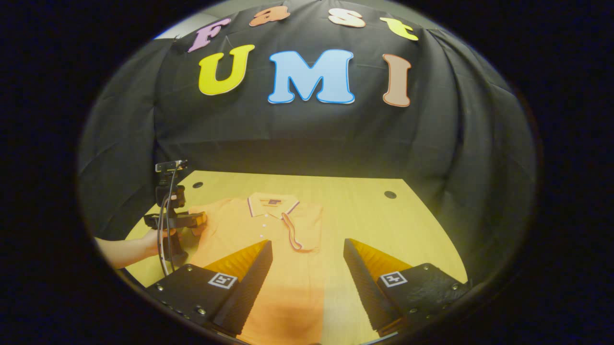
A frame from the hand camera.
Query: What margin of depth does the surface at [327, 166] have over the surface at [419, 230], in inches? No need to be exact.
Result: 13
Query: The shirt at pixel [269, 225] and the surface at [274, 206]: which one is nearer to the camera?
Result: shirt at pixel [269, 225]
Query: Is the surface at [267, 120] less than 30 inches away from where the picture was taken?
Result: yes
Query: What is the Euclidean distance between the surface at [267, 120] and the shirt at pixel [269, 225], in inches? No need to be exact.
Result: 19
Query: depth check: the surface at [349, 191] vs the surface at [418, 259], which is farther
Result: surface at [349, 191]
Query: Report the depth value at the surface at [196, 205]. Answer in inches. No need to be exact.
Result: 17
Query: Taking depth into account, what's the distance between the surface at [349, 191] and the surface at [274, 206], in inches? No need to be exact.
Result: 11
